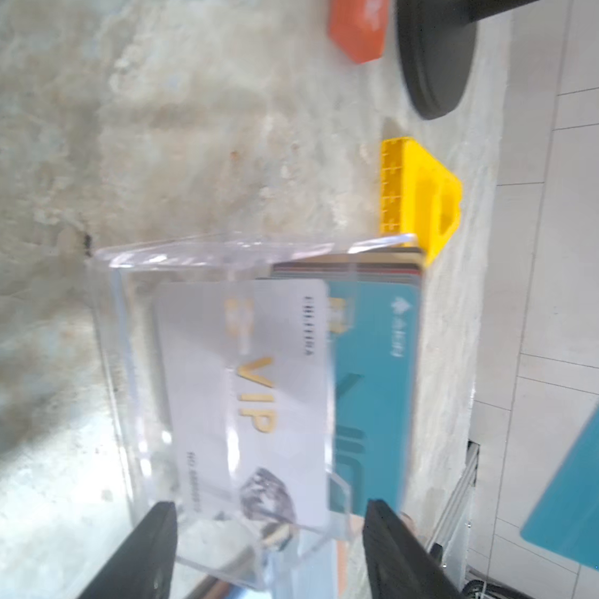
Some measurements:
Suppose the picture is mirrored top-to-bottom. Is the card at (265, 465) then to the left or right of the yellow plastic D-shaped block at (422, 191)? left
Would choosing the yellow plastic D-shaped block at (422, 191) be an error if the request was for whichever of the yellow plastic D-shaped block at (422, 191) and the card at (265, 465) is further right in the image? no
